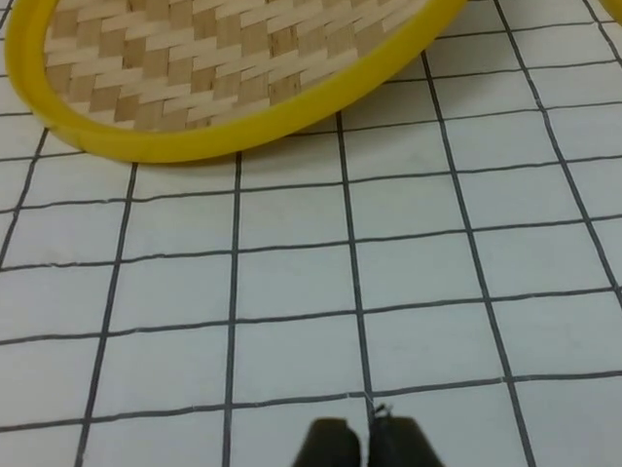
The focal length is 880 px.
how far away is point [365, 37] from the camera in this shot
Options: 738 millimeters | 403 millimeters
403 millimeters
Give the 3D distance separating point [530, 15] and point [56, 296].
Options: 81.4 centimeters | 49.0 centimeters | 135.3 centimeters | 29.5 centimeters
29.5 centimeters
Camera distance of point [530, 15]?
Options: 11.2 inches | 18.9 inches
18.9 inches
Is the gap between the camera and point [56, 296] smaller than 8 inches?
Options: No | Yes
No
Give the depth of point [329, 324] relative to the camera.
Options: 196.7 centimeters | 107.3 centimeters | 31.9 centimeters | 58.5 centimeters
31.9 centimeters
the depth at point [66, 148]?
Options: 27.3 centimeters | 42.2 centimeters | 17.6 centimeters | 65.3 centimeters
42.2 centimeters
